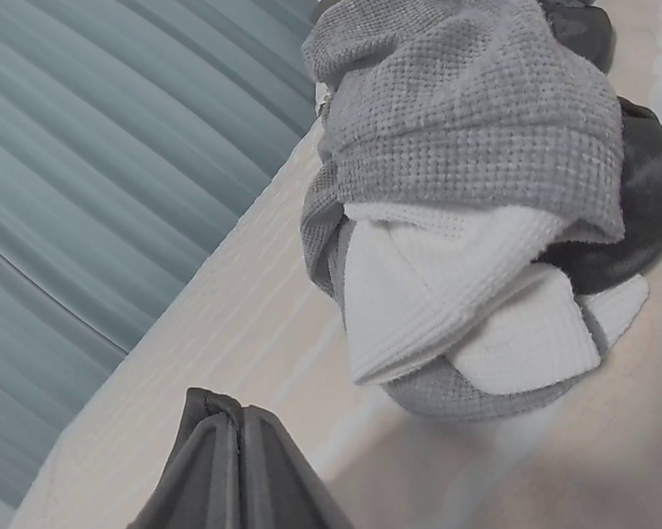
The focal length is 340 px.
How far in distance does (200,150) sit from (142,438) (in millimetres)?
1074

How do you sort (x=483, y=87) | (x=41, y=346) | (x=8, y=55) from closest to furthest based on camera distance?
1. (x=483, y=87)
2. (x=8, y=55)
3. (x=41, y=346)

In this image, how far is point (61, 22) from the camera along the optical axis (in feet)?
2.84

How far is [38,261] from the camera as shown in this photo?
41.83 inches

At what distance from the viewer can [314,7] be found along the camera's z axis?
121.0 centimetres

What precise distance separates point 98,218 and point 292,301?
45.82 inches

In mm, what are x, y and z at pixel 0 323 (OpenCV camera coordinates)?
(-1445, 311, 1062)

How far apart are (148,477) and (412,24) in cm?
43.2

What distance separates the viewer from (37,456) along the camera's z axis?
1.29 m

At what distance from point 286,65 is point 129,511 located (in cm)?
143.3

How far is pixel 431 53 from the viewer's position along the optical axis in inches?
4.27

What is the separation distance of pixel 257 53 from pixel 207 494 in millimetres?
1445

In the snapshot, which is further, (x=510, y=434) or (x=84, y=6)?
(x=84, y=6)

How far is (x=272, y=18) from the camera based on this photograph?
1169mm

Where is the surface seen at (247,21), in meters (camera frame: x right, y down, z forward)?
(-0.278, -0.963, 1.137)

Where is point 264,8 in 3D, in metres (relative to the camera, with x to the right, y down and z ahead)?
(-0.208, -1.024, 1.148)

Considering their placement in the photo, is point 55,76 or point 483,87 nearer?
point 483,87

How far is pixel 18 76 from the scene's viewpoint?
85.4 cm

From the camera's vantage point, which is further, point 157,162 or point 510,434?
point 157,162

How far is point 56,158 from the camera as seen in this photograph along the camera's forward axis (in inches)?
39.13

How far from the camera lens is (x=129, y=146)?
1.09 metres

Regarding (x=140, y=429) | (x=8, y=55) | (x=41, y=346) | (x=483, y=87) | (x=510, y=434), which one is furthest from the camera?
(x=41, y=346)

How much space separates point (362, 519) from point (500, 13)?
0.20 m
